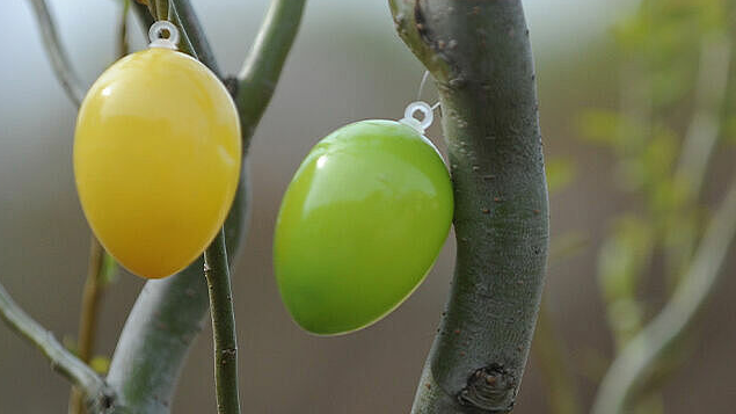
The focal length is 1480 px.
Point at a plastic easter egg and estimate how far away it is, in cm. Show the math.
Pixel: (158, 159)
Edge pixels: (152, 277), (161, 23)
Apparent size = √((161 − 152)² + (277 − 23)²) = 254 px
Actual size ≈ 5.9 cm
Depth = focal length × actual size / apparent size = 1480 × 5.9 / 254 = 34.4 cm
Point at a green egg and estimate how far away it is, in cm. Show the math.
Pixel: (361, 225)
Edge pixels: (307, 329), (410, 128)
Apparent size = √((410 − 307)² + (329 − 128)²) = 226 px
Actual size ≈ 5.8 cm
Depth = focal length × actual size / apparent size = 1480 × 5.8 / 226 = 38.0 cm
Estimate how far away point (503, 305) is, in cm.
35.8
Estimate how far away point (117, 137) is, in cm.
34.5
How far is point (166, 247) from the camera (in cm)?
34.7
